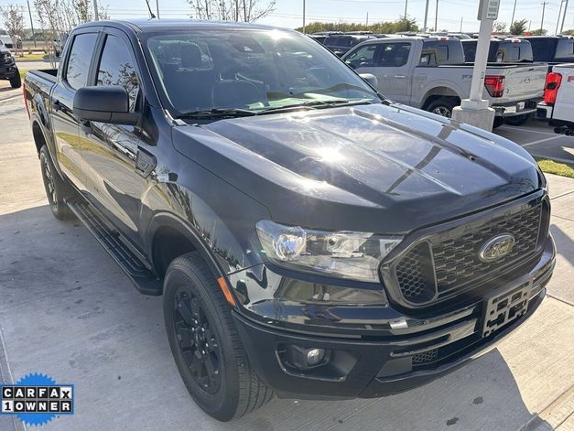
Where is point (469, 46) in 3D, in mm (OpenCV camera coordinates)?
(4480, -4165, 12110)

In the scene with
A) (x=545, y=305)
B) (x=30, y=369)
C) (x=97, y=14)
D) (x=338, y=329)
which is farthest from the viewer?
(x=97, y=14)

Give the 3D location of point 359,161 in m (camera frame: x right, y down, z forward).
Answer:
(0.33, -0.24, 2.21)

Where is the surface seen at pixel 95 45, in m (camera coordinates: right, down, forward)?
(-1.43, -1.27, 3.67)

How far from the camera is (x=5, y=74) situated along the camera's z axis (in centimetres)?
1673

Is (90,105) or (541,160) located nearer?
(90,105)

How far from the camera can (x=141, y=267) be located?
3.08 metres

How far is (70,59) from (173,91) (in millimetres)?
2051

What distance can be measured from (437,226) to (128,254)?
2.17 metres

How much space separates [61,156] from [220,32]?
79.2 inches

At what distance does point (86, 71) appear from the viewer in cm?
380

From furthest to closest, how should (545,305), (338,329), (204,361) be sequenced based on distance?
(545,305), (204,361), (338,329)

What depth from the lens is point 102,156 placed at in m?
3.33

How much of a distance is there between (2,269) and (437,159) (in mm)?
3610

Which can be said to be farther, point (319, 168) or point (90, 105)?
point (90, 105)

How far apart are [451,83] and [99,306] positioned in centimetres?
767

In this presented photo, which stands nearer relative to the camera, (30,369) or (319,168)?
(319,168)

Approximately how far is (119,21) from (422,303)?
9.22ft

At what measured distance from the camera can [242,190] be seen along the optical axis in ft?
6.63

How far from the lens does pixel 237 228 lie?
199 centimetres

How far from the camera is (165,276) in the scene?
2.62 metres

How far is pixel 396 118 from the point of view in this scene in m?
3.01

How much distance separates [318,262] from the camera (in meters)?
1.87
